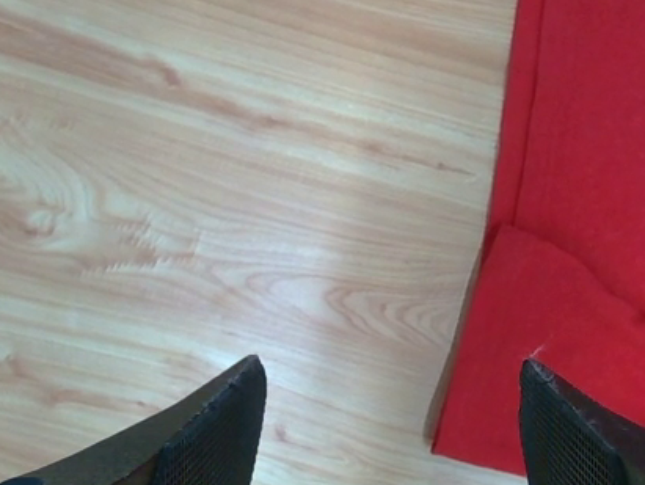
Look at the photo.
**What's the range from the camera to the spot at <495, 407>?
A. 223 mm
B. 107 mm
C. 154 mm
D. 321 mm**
D.

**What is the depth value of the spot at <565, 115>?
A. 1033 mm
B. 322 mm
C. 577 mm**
B.

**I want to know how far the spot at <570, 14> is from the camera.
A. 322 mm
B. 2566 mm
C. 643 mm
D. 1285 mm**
A.

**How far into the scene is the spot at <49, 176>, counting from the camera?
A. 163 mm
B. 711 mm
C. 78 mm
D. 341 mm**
D.

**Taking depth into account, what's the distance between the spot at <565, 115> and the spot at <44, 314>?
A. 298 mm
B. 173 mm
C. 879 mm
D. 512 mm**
A.

